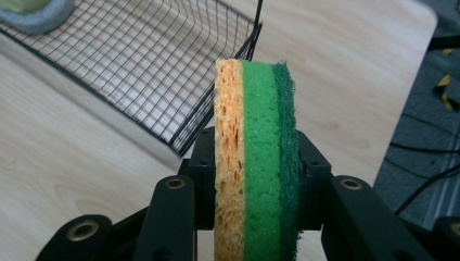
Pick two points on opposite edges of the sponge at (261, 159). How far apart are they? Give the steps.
Physical size ≈ 2.5 cm
Edges: (216, 159), (297, 159)
Apparent size = 297 - 216 = 81 px
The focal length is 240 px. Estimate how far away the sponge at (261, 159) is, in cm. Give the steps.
Distance = focal length * physical size / apparent size = 240 * 2.5 / 81 = 7.4 cm
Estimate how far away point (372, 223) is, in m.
0.056
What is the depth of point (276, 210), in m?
0.070
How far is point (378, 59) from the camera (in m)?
0.312
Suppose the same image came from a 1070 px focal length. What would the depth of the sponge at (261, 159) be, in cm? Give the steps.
Distance = focal length * physical size / apparent size = 1070 * 2.5 / 81 = 33.0 cm
